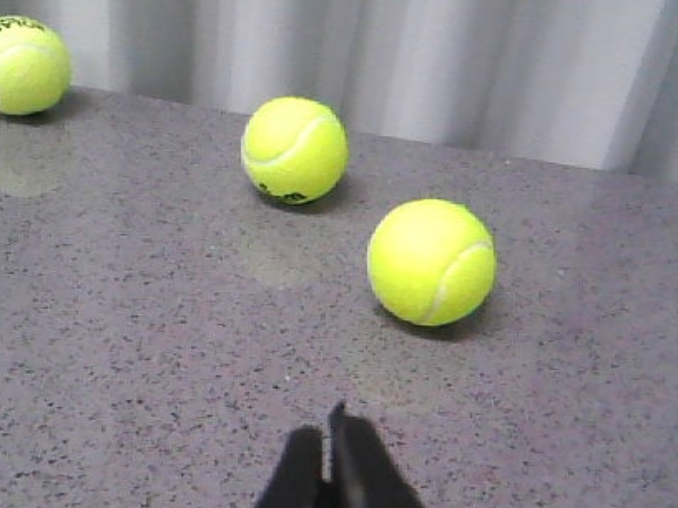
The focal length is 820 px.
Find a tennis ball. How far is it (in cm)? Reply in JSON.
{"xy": [17, 62], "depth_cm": 54.0}
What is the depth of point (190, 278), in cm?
44.5
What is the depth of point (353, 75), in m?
0.65
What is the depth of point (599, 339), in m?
0.45
